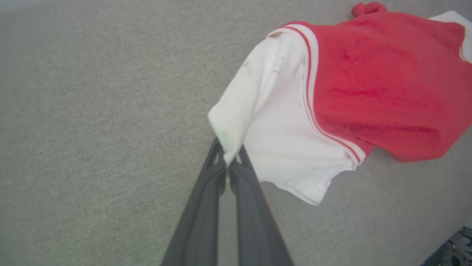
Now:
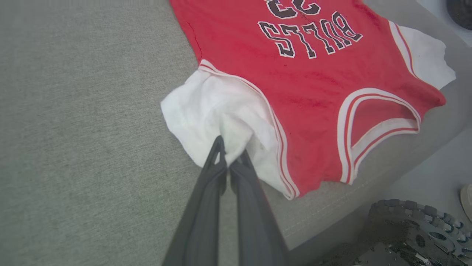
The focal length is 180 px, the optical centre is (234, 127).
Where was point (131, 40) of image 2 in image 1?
[185, 122]
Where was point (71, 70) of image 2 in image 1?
[129, 174]
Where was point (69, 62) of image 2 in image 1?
[124, 163]
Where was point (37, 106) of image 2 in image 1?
[104, 227]
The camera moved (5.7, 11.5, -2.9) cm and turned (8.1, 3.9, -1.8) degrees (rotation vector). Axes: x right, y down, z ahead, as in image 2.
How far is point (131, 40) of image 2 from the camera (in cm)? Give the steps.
In image 1: (185, 122)
Lens distortion: small
Corrected for the turn = (185, 122) rotated by (-8.1, -3.9, 1.8) degrees = (171, 146)
Disparity in y = 146 - 40 = 106 px
Pixels from centre = 146 - 127 = 19 px
Depth = (focal length * move down - pixels from centre * move ahead) / disparity = (180 * 11.5 - 19 * (-2.9)) / 106 = (2070 - (-55.1)) / 106 = 2125.1 / 106 = 20.0 cm
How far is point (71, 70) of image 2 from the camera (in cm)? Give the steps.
In image 1: (129, 174)
Lens distortion: too large to triangulate
Estimated depth: about 17.0 cm
